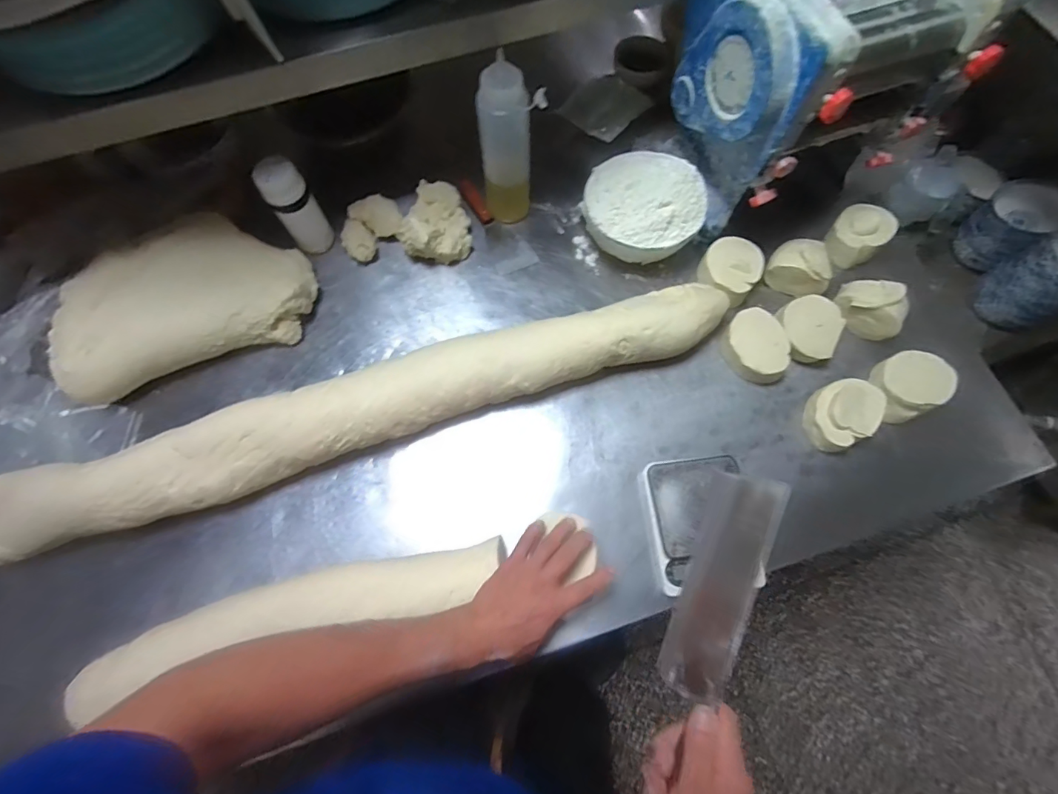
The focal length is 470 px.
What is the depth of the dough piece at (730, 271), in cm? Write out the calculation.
Endpoints: (751, 241), (715, 287)
True span ≈ 9.4 cm
Apparent span = √((751 - 715)² + (287 - 241)²) = 58 px
Depth = focal length × true span / apparent span = 470 × 9.4 / 58 = 76.2 cm
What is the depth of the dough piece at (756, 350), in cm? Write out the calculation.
Endpoints: (756, 307), (756, 383)
True span ≈ 11.6 cm
Apparent span = 383 - 307 = 76 px
Depth = focal length × true span / apparent span = 470 × 11.6 / 76 = 71.7 cm
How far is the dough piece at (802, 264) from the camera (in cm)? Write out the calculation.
Endpoints: (763, 273), (833, 273)
True span ≈ 11.1 cm
Apparent span = 833 - 763 = 70 px
Depth = focal length × true span / apparent span = 470 × 11.1 / 70 = 74.5 cm
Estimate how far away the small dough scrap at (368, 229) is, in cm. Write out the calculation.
Endpoints: (392, 199), (345, 249)
True span ≈ 11.7 cm
Apparent span = √((392 - 345)² + (249 - 199)²) = 69 px
Depth = focal length × true span / apparent span = 470 × 11.7 / 69 = 79.7 cm
